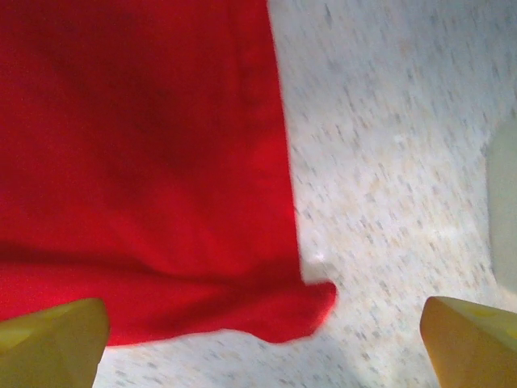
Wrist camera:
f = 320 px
**Compute the lateral displacement of the cloth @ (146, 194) from the center of the fingertips.
A: 0.061 metres right B: 0.061 metres left**
B

**What's the forward offset of the cloth from the fingertips along the tool axis?
A: 0.080 metres B: 0.150 metres C: 0.043 metres D: 0.281 metres**
A

